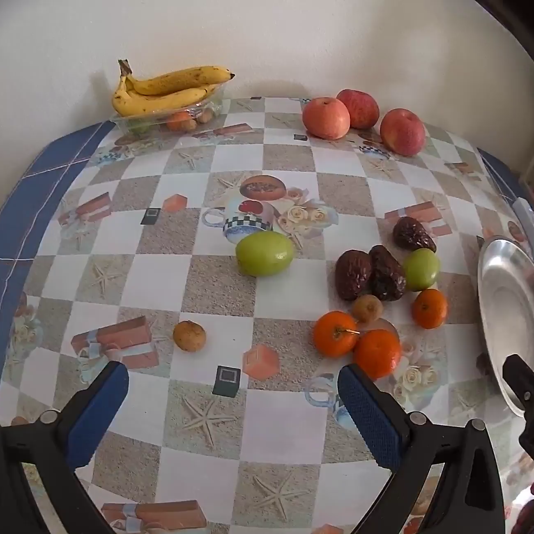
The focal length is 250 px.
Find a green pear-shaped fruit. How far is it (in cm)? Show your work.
Position in the image: (264, 253)
Edge pixels: (236, 255), (293, 250)
Size in the image = sqrt((293 - 236)**2 + (255 - 250)**2) = 57 px
Physical size ~ 5.1 cm
Depth = focal length * physical size / size in the image = 250 * 5.1 / 57 = 22.4 cm
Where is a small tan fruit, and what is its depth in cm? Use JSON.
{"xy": [367, 308], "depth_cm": 18.8}
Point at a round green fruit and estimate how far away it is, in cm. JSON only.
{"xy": [422, 265], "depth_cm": 18.5}
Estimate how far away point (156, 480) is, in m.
0.17
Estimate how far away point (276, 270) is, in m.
0.21
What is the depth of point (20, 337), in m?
0.24
